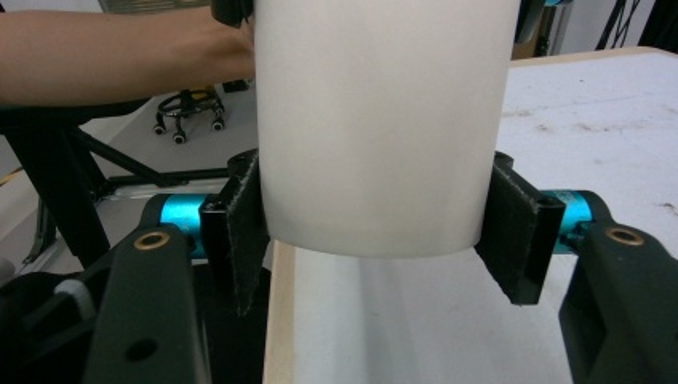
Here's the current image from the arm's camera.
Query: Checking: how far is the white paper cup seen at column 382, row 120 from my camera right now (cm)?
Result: 5.9 cm
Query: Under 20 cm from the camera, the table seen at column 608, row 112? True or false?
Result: false
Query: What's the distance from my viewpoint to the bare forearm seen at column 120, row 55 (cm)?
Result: 30.0 cm
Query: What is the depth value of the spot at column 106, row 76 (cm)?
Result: 30.9 cm
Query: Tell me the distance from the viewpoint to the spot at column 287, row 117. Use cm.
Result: 6.4 cm
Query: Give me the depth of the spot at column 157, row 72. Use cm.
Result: 30.5 cm
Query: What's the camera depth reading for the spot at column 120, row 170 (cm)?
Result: 159.7 cm
